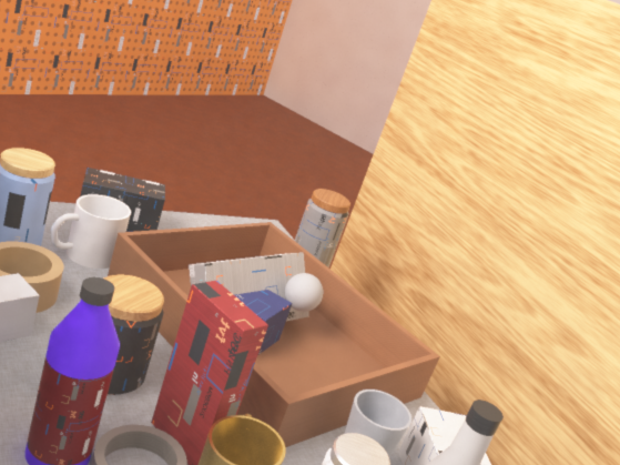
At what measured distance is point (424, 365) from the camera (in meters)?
1.05

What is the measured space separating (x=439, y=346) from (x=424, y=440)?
468 millimetres

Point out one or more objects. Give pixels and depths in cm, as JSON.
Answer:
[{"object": "block", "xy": [1, 309], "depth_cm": 89.1}, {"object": "bottle", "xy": [74, 384], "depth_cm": 71.1}]

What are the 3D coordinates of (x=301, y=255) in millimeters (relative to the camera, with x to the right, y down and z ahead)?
(-13, 36, 1152)

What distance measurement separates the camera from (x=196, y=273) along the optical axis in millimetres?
1036

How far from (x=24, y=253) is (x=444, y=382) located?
0.74m

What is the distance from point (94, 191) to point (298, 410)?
541mm

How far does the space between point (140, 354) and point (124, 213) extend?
345 millimetres

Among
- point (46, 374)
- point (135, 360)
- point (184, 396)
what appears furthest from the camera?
point (135, 360)

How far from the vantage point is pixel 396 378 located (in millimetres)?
1015

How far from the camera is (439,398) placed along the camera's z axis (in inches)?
53.24

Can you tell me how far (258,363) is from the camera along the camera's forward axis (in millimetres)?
1043

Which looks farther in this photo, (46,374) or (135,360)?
(135,360)

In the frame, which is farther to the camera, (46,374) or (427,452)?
(427,452)

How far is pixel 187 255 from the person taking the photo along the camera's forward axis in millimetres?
1204

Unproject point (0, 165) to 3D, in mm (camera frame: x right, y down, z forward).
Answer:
(-425, -91, 1037)

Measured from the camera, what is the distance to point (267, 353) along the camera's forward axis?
1.07m

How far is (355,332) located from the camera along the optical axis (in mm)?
1173
